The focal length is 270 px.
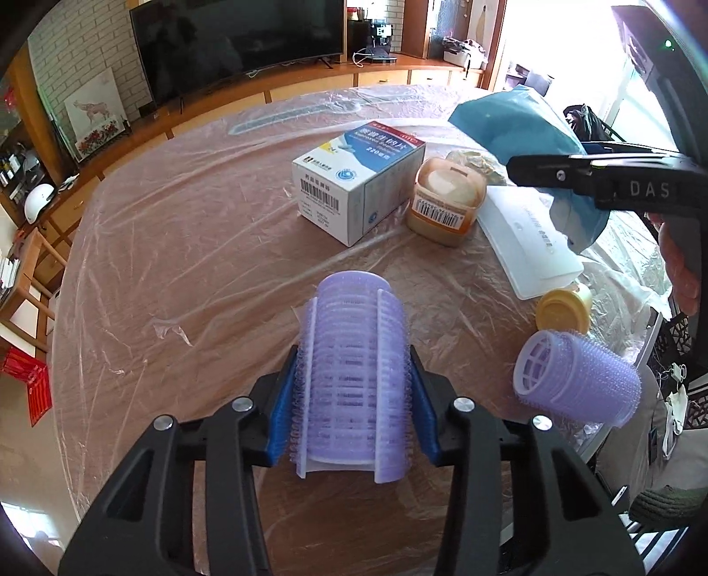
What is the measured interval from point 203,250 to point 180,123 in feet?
4.672

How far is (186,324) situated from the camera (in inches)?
5.27

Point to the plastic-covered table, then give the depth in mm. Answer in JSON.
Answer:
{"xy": [176, 248], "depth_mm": 161}

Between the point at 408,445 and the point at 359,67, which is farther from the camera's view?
the point at 359,67

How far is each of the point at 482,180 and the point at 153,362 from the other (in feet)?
0.751

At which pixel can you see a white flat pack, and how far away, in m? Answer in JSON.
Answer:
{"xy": [529, 239], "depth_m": 0.140}

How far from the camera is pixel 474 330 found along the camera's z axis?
0.135 meters

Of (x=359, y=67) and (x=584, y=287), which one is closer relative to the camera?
(x=584, y=287)

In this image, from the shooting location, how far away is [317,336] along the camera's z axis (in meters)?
0.095

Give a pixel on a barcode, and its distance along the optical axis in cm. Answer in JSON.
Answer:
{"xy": [439, 212], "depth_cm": 14.7}

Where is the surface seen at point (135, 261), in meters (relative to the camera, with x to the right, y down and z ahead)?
(-0.162, -0.021, 0.156)

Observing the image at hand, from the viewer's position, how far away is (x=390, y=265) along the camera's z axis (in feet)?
0.511

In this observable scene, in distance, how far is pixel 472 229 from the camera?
6.82 inches

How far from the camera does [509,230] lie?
0.476ft

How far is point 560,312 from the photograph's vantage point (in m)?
0.118

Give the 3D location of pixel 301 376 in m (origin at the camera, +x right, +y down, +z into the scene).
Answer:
(-0.018, 0.030, 0.091)

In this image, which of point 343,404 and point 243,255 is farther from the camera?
point 243,255

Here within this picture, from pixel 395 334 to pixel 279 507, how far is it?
0.310ft

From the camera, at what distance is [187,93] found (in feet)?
3.382

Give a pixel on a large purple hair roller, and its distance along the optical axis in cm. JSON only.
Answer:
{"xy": [353, 368], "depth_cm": 8.7}

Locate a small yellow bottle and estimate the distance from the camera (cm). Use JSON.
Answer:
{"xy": [563, 308], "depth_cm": 11.5}

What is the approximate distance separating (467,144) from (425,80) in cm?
202.6
